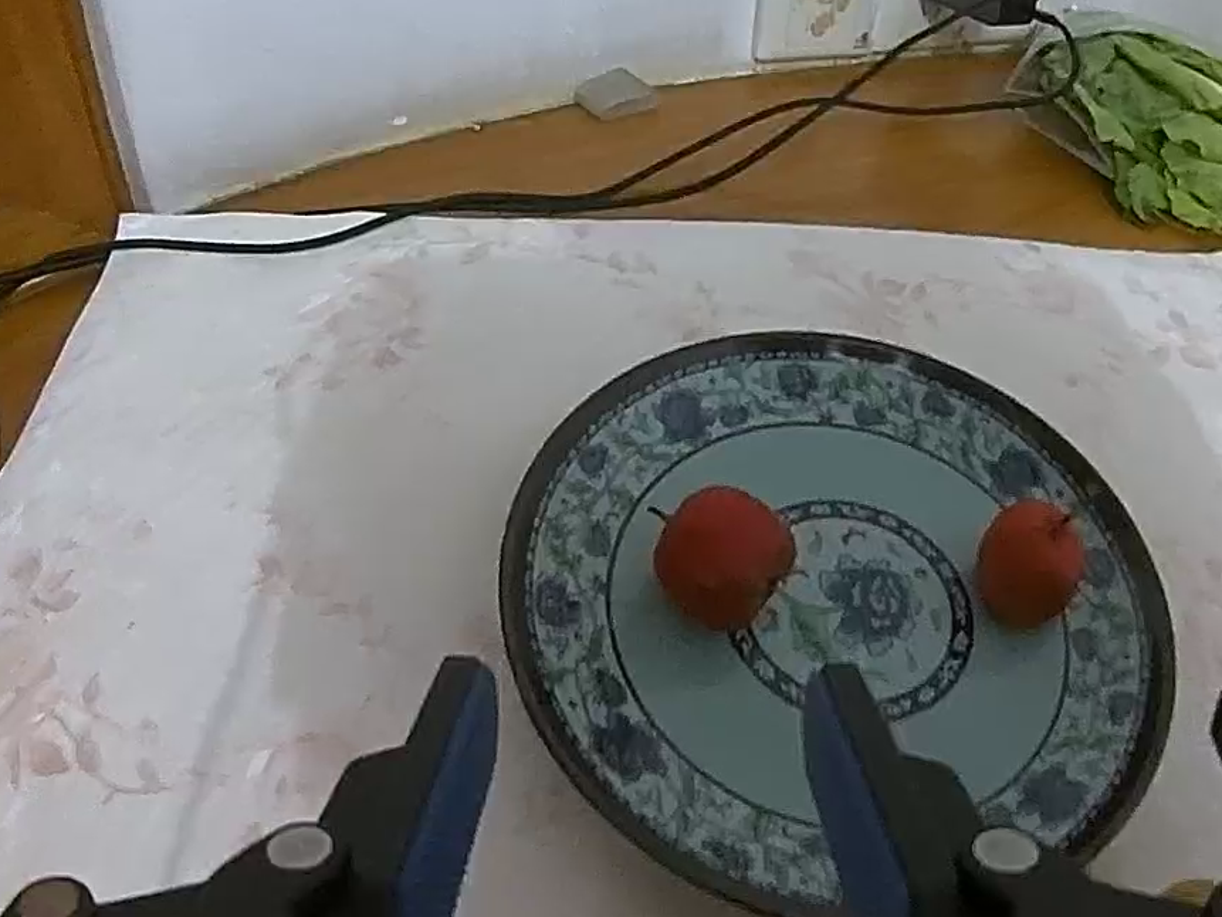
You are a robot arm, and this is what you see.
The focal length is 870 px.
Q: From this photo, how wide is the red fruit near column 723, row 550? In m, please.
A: 0.03 m.
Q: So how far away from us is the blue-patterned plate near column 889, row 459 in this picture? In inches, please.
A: 10 in.
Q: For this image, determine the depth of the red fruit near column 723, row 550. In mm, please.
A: 194 mm.
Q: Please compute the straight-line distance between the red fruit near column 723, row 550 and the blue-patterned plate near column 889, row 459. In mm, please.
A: 81 mm.
